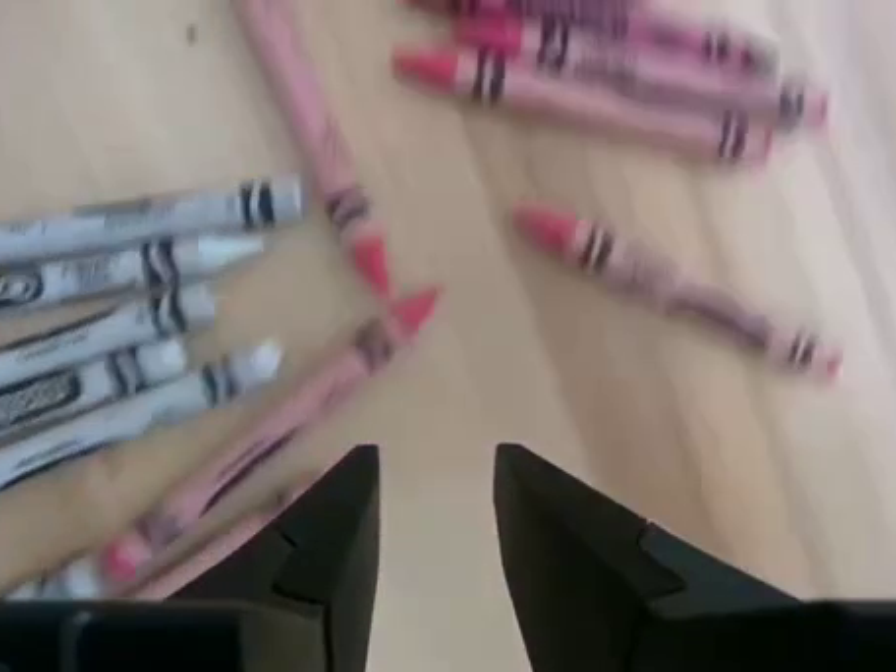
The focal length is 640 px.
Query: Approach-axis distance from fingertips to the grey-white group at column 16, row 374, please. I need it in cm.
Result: 2.2 centimetres
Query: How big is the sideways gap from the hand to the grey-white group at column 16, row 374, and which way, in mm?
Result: Left by 85 millimetres
